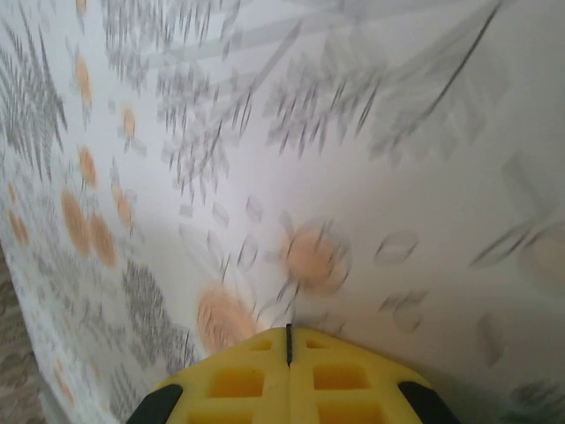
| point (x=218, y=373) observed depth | 6.8 centimetres |
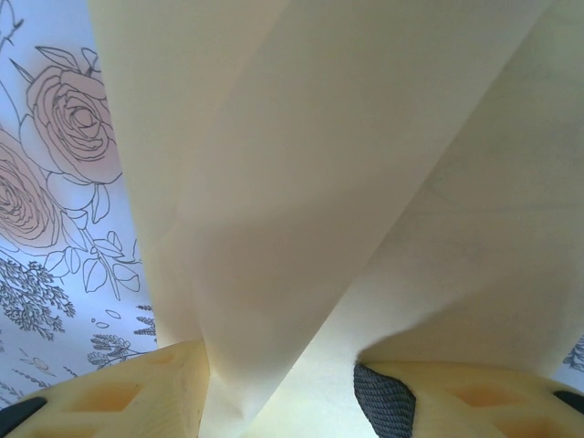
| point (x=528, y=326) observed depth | 6.7 centimetres |
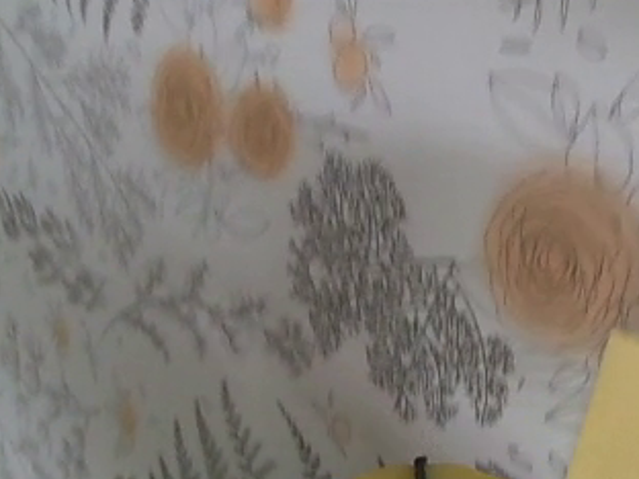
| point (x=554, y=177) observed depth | 17.0 centimetres |
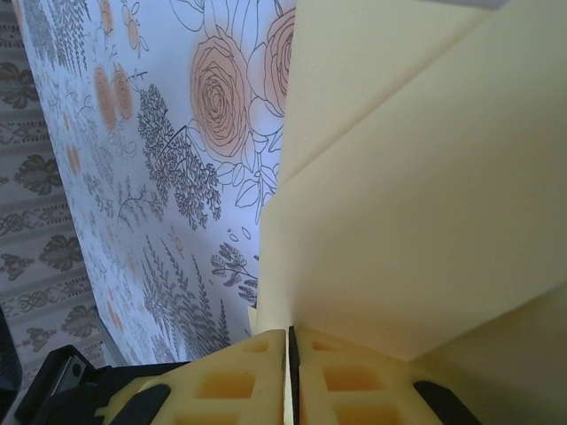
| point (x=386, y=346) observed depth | 8.2 centimetres |
